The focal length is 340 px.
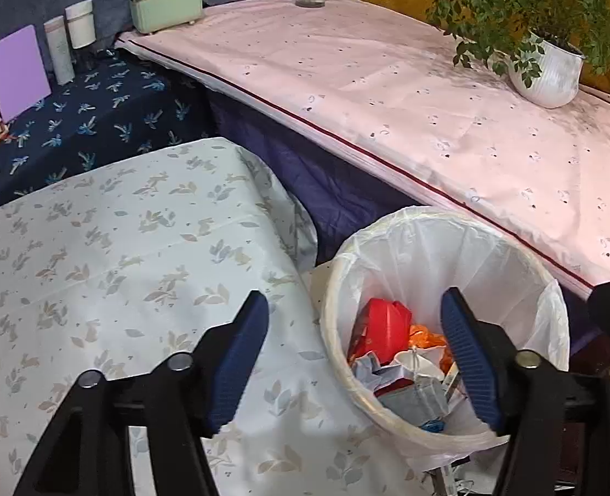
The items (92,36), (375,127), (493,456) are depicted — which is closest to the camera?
(375,127)

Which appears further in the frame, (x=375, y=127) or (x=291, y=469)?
(x=375, y=127)

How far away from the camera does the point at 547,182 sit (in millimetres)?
363

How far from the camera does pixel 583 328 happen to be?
18.03 inches

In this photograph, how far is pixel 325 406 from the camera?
0.24m

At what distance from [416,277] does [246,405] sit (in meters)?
0.27

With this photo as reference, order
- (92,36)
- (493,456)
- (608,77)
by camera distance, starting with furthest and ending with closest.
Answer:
(493,456)
(92,36)
(608,77)

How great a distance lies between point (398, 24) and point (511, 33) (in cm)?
39.6

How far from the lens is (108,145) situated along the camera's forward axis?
61.3 cm

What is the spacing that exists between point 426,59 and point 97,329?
2.394 feet

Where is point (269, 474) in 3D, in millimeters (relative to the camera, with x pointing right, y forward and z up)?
(-32, 209, -169)

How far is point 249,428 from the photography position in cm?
23.1

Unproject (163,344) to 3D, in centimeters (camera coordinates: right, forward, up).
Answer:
(-12.5, 27.1, -8.6)

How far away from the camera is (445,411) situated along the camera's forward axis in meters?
0.34

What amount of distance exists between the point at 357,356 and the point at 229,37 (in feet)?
2.31

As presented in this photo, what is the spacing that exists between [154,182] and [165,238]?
9.8 centimetres

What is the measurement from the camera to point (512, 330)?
335 millimetres

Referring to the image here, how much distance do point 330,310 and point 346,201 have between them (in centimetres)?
47.1

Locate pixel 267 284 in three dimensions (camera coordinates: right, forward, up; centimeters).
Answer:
(-3.5, 31.0, -3.4)

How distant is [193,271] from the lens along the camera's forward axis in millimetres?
319

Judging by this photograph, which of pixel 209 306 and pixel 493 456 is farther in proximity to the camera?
pixel 493 456

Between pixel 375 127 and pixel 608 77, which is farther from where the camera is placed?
pixel 608 77

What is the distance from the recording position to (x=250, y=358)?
0.10 meters
